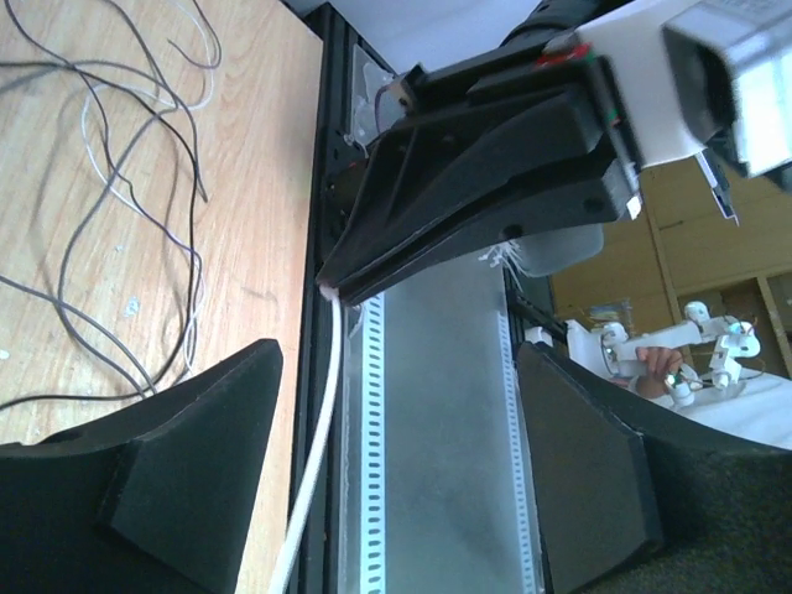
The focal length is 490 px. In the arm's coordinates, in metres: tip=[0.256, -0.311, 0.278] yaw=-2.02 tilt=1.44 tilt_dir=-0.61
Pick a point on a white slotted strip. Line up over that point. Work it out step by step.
White slotted strip: pixel (373, 452)
Where the gripper would land: (56, 454)
Offset right in the picture ≈ 0.307 m
Offset up in the picture ≈ 0.044 m
Picture right, in the arm's axes = (cos(yaw), sin(yaw)) = (cos(-2.02), sin(-2.02)) = (-0.434, -0.901)
Picture up, in the arm's axes = (-sin(yaw), cos(yaw)) = (0.901, -0.434)
Move = offset right × picture right + offset up × picture up = 0.307 × (-0.434, -0.901) + 0.044 × (0.901, -0.434) = (-0.094, -0.296) m
Target = tip + move = (0.256, -0.311) + (-0.094, -0.296) = (0.162, -0.607) m
Length of the move = √((-0.094)² + (-0.296)²) = 0.311 m
Lined up before the move (within 0.02 m)? 0.311 ≥ 0.02, so no
